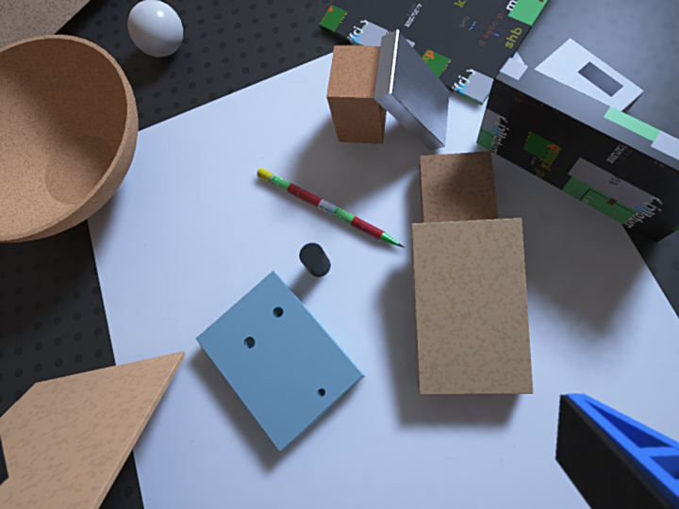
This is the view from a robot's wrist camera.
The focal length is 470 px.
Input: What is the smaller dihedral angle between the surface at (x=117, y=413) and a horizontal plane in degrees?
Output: 53°.
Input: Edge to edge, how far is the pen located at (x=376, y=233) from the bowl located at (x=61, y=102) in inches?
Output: 3.5 inches.
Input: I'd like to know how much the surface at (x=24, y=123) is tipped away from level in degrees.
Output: 45°.
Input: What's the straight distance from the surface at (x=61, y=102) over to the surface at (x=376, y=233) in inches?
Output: 11.4 inches.
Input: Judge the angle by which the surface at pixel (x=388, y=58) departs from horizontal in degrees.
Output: 31°.
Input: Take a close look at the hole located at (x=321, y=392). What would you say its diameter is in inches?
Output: 0.2 inches.
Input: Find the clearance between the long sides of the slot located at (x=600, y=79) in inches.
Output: 0.5 inches.
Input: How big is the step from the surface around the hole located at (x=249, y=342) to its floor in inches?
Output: 0.3 inches.
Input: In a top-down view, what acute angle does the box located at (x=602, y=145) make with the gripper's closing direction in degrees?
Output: 39°.
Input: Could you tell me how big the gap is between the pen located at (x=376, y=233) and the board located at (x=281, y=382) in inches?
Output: 2.3 inches.
